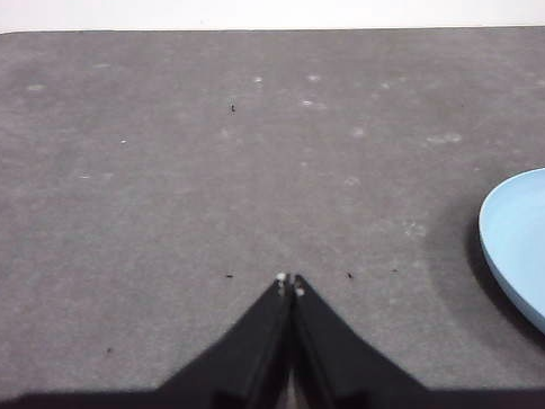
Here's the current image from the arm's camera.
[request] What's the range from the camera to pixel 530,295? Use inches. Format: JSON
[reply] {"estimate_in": 12}
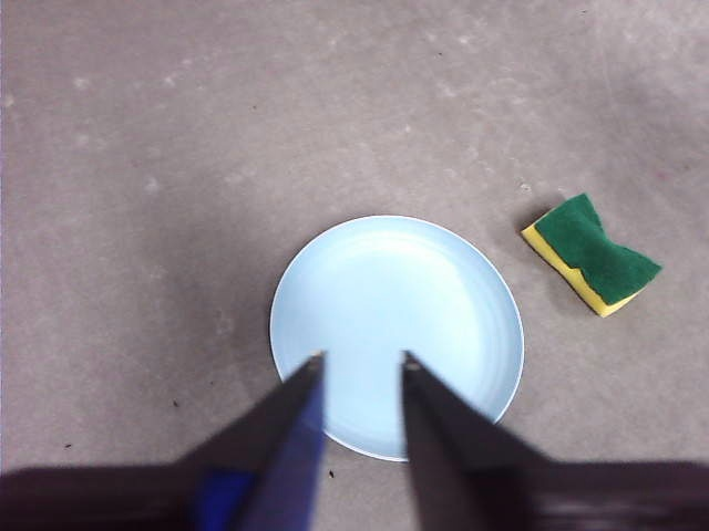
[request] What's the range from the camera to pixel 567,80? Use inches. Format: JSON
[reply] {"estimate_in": 23}
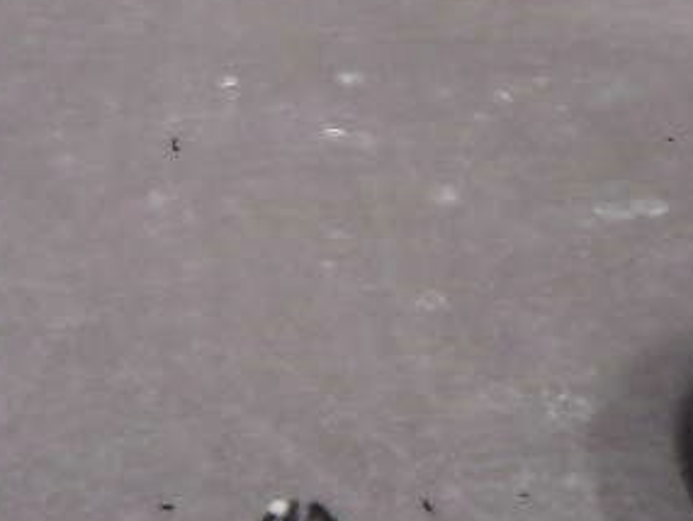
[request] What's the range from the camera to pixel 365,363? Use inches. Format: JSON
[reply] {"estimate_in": 15}
